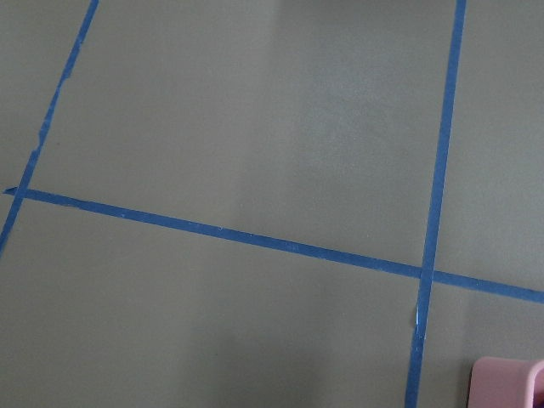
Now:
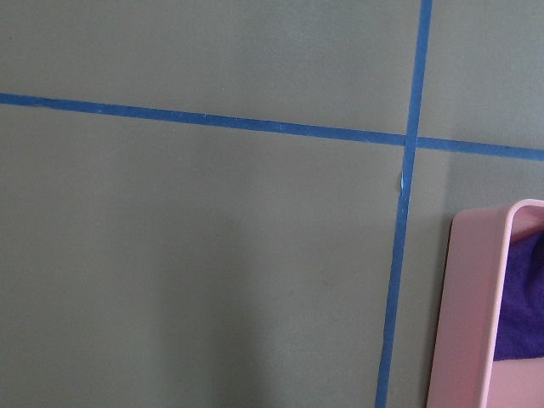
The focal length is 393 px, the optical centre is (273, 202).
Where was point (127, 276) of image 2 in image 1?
[117, 388]
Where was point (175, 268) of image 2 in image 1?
[168, 385]
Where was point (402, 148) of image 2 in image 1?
[417, 281]
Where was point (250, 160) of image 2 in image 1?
[260, 277]
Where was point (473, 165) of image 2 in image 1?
[494, 306]
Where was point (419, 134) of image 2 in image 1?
[435, 268]
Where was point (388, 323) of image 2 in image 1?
out of view
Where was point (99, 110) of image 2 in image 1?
[123, 215]
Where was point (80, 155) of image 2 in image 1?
[96, 256]
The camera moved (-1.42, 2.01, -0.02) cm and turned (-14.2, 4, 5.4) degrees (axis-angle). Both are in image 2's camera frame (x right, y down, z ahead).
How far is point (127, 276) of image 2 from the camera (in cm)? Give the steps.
Same point in image 1: (117, 388)
Lens distortion: small
Without the rotation = (117, 388) rotated by (14.2, -4, -5.4) degrees = (112, 297)
Parallax in y = 297 - 276 = 21 px
Pixels from centre = 297 - 202 = 95 px
Depth = (focal length · move down - pixels from centre · move ahead) / parallax = (393 · 2.01 - 95 · (-0.02)) / 21 = (789.93 - (-1.9)) / 21 = 791.83 / 21 = 37.7 cm
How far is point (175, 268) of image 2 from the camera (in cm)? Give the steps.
Same point in image 1: (168, 385)
Lens distortion: small
Without the rotation = (168, 385) rotated by (14.2, -4, -5.4) degrees = (160, 289)
Parallax in y = 289 - 268 = 21 px
Pixels from centre = 289 - 202 = 87 px
Depth = (focal length · move down - pixels from centre · move ahead) / parallax = (393 · 2.01 - 87 · (-0.02)) / 21 = (789.93 - (-1.74)) / 21 = 791.67 / 21 = 37.7 cm
